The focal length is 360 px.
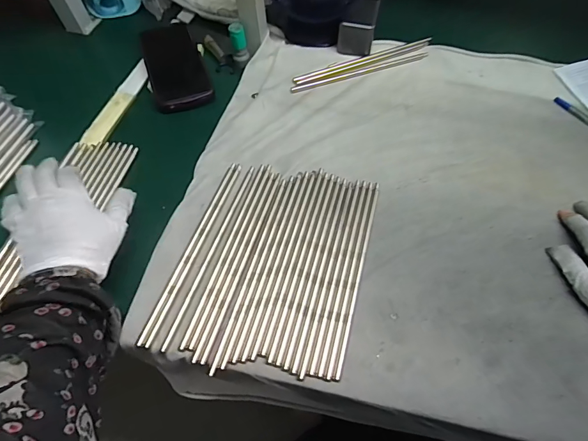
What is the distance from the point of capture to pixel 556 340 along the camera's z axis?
0.338 meters

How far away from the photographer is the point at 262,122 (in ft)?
1.598

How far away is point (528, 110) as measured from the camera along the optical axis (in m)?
0.472

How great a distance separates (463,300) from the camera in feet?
1.186

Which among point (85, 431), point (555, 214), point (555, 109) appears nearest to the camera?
point (85, 431)

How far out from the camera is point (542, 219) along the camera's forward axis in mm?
405

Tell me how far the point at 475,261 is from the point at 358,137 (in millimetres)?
211

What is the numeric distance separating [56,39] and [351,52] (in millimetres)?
510

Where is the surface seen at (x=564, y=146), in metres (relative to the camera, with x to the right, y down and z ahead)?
(0.357, -0.097, 0.449)

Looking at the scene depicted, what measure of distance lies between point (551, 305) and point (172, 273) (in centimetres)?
39.5

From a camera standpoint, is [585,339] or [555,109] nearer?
[585,339]

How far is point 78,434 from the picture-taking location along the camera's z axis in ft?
0.890

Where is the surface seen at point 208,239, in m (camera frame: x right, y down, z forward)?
(-0.092, 0.021, 0.400)

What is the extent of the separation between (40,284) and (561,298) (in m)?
0.482

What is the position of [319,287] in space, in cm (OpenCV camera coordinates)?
(2.8, 6.8, 36.8)

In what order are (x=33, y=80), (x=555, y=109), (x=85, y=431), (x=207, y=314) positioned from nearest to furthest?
(x=85, y=431) → (x=207, y=314) → (x=555, y=109) → (x=33, y=80)

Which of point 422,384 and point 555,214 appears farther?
point 555,214

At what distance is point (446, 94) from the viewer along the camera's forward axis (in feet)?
1.650

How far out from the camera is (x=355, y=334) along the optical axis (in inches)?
13.62

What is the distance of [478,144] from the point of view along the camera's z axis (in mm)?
457

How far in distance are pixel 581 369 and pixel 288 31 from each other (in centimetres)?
58.7

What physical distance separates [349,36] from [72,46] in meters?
0.488

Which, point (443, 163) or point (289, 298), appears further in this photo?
point (443, 163)
